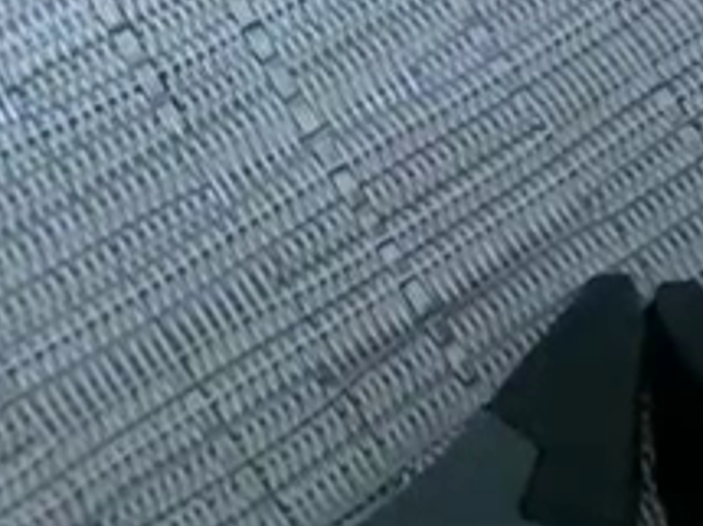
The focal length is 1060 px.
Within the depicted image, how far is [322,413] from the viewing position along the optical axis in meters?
0.102

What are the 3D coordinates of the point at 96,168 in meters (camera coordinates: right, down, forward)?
(-0.023, -0.009, 0.102)

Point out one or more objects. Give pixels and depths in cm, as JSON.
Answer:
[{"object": "mat", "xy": [586, 168], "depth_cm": 10.1}]

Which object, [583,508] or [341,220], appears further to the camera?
[341,220]

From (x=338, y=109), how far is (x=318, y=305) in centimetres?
1.8

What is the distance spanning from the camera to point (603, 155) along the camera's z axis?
10.1 cm

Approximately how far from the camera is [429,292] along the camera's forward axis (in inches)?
4.01

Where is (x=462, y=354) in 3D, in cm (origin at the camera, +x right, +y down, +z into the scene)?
(1.1, 0.9, 10.2)

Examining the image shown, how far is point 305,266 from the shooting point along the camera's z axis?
102 mm

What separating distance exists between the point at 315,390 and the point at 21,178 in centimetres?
3.3

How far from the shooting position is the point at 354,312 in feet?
0.335

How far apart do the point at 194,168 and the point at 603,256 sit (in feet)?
0.129

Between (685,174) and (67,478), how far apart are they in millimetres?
64

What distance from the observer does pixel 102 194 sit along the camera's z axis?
102 mm

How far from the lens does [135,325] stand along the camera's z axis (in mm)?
103

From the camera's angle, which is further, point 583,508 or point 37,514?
point 37,514

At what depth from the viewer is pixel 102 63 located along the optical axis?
10.2cm
